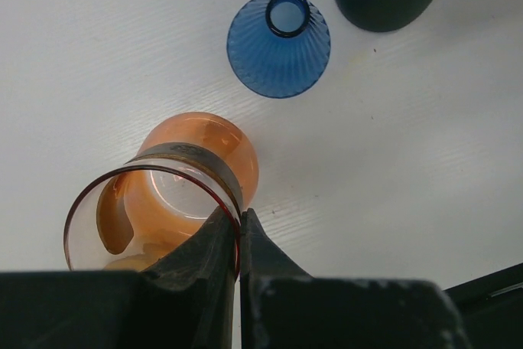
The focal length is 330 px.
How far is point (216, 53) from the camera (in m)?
0.307
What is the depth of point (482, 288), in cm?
33.2
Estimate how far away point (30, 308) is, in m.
0.032
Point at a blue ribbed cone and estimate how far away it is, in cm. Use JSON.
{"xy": [279, 57], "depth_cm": 29.9}
